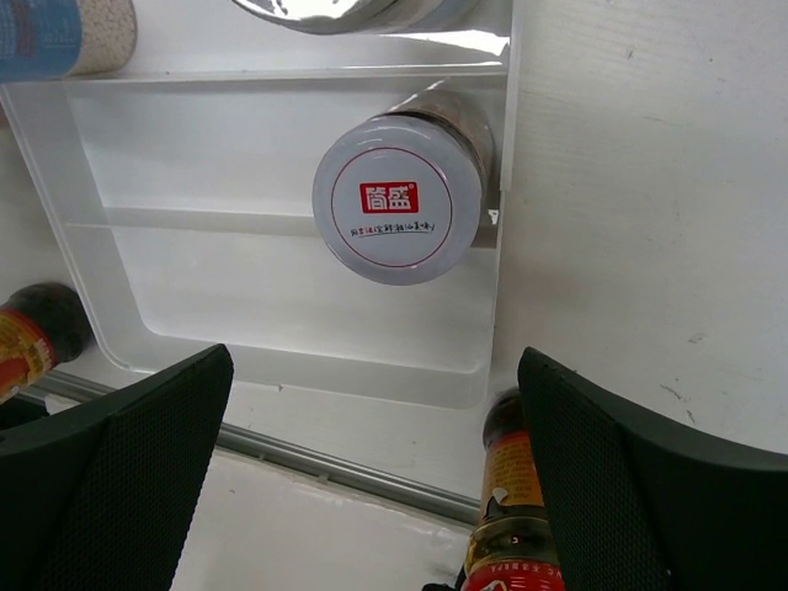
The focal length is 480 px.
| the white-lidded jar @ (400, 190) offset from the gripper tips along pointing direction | 5.6 cm |
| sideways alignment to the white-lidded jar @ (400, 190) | 0.8 cm to the right |
